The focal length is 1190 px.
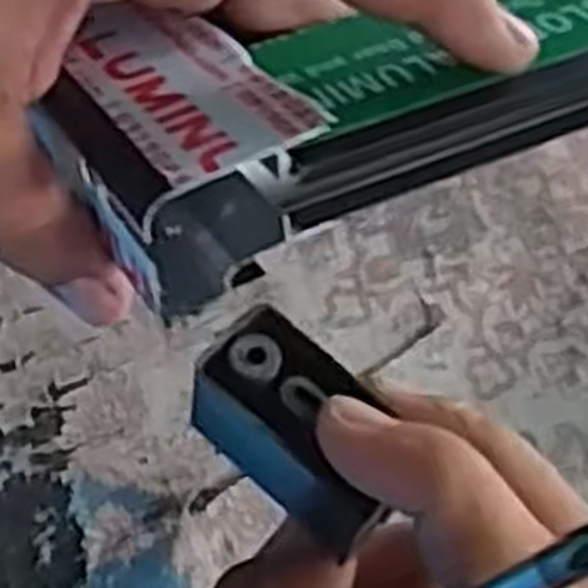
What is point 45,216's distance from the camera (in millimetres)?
241

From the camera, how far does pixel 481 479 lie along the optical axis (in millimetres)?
197

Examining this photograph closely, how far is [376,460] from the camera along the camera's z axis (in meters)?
0.202

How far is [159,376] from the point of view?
2.198 ft

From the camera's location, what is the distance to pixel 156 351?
680 mm

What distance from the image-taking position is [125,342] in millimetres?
675

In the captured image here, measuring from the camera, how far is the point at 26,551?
61.3 centimetres

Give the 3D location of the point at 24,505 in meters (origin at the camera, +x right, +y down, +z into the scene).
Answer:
(-0.143, 0.113, 0.624)

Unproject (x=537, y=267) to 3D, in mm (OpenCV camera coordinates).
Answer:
(145, -17, 748)

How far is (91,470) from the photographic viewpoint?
63.9cm

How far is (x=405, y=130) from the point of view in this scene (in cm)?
23.9

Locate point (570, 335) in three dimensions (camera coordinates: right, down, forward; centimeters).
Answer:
(16.0, 2.4, 73.1)
